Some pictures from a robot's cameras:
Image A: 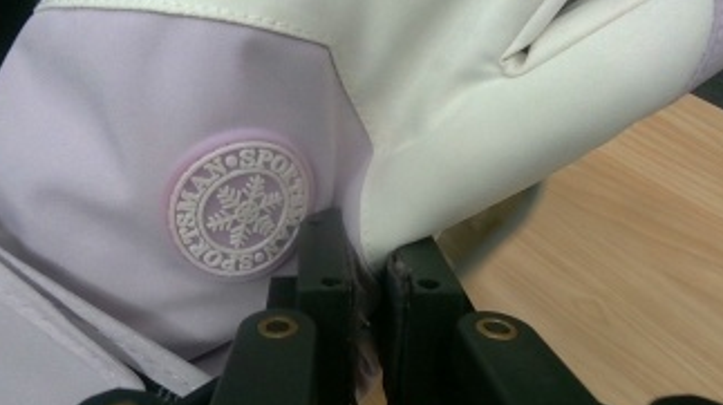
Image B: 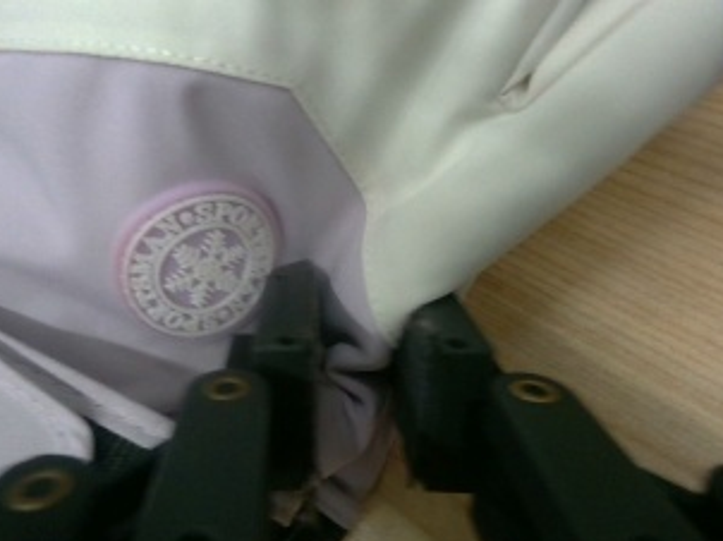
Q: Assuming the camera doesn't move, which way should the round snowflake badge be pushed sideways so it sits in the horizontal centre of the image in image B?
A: Right.
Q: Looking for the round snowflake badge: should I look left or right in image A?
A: Left.
